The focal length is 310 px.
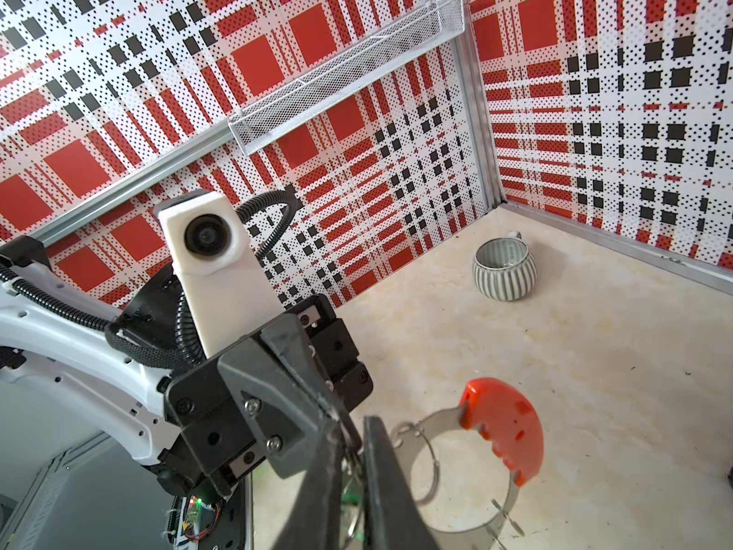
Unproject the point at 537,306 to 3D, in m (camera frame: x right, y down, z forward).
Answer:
(0.283, 0.048, 0.530)

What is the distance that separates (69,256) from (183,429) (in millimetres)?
642

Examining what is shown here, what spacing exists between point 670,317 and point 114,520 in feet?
3.093

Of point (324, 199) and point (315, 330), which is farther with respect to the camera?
point (324, 199)

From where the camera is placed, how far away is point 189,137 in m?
0.550

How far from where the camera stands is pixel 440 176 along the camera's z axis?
2.552 ft

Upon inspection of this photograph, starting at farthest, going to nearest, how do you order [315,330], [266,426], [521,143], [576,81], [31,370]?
[521,143], [576,81], [31,370], [315,330], [266,426]

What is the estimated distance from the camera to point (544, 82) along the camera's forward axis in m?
0.570

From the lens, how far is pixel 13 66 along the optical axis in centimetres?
43.2

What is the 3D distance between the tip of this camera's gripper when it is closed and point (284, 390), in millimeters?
44

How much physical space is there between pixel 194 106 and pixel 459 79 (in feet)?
1.817

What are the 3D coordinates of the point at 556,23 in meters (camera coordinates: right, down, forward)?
(0.298, -0.370, 0.496)

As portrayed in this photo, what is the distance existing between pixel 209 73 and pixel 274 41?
0.421ft

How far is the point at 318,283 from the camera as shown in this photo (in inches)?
30.52

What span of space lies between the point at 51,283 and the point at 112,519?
0.515m

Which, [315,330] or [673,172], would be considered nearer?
[315,330]

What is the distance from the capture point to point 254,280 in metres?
0.166

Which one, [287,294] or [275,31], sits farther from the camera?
[287,294]

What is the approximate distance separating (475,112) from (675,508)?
0.694 meters

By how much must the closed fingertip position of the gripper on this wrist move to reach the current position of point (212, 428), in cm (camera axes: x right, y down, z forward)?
(-7.4, 2.4, 5.8)

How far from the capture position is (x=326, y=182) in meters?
0.681

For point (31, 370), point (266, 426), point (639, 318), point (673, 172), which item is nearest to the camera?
point (266, 426)

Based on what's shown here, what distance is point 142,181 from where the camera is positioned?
535 mm

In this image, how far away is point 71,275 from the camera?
57.2 cm

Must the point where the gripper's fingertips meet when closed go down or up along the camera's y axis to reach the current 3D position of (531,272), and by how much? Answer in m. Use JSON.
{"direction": "up", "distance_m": 0.054}

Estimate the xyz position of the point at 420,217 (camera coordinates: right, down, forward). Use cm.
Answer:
(13.7, -14.1, 80.4)

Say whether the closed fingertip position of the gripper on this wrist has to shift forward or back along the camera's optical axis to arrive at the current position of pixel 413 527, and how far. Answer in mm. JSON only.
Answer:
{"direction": "back", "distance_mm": 35}
